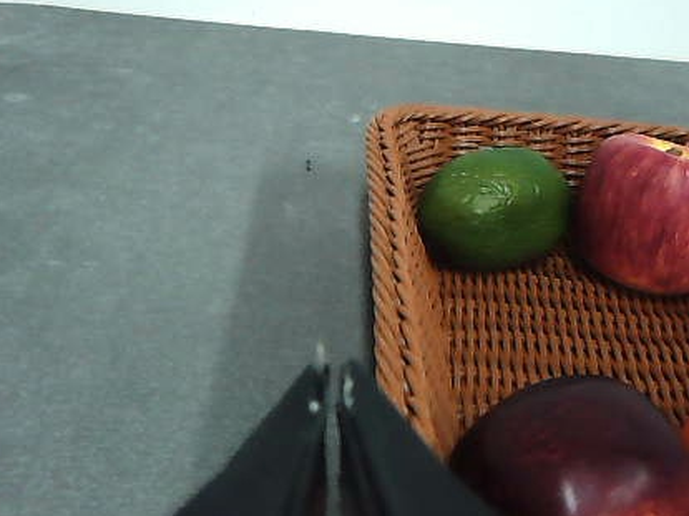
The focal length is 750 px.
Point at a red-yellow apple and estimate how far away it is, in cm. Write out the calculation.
Position in the image: (659, 204)
Endpoints: (642, 288), (674, 144)
Size in pixels = sqrt((674 - 642)^2 + (288 - 144)^2) = 148 px
Actual size: about 6.7 cm
Distance = focal length * actual size / size in pixels = 750 * 6.7 / 148 = 34.0 cm
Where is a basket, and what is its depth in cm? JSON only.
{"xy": [460, 337], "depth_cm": 32.2}
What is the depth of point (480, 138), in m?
0.406
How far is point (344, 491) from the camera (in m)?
0.107
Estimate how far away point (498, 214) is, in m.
0.337
